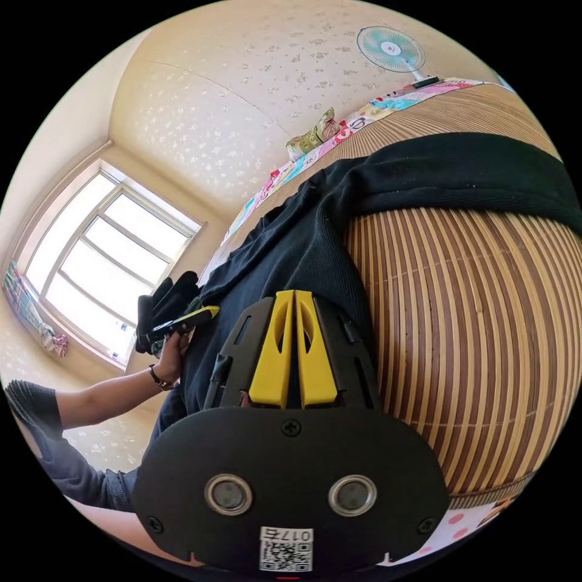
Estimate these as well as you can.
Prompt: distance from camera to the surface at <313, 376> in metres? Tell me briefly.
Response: Maybe 0.066 metres.

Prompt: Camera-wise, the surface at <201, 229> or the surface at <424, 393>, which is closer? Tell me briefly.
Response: The surface at <424, 393> is closer.

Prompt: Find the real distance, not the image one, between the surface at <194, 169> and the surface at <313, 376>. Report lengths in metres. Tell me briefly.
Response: It comes to 2.474 metres.

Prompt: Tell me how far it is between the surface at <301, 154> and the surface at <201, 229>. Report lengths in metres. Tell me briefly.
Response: Straight line: 1.600 metres.

